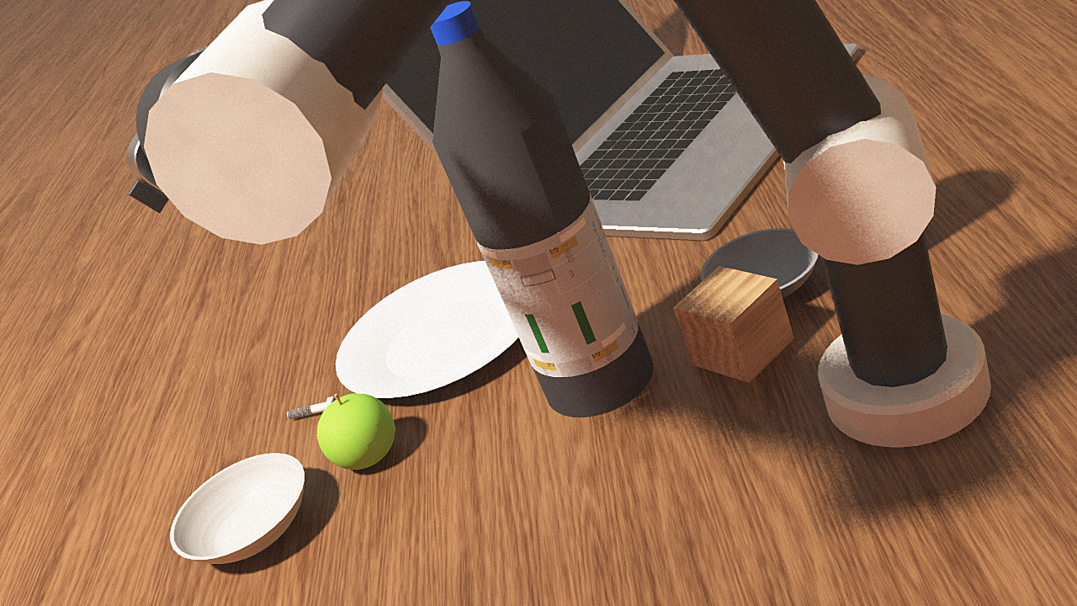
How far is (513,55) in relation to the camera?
4.004 feet

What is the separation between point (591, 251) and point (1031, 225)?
13.43 inches

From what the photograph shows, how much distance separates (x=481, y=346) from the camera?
0.981 metres

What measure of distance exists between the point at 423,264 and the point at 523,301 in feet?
1.206

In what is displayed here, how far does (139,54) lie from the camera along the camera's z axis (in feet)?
7.954

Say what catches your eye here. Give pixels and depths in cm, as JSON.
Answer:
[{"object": "bowl", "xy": [239, 510], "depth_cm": 90.5}, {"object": "plate", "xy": [427, 334], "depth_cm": 103.0}]

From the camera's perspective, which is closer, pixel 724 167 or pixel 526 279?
pixel 526 279

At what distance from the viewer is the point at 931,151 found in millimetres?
993

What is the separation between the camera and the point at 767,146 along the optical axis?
1080 millimetres

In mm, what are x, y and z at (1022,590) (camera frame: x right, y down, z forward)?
(256, 152, 602)

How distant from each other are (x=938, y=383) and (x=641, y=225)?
0.389m

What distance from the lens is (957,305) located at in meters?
0.811

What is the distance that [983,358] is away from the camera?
71.0cm

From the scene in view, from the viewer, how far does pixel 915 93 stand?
3.576ft

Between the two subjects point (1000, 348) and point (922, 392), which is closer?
point (922, 392)

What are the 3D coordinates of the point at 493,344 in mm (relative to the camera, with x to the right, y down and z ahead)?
(-38, 35, 968)

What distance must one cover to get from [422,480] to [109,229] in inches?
35.68

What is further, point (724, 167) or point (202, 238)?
point (202, 238)
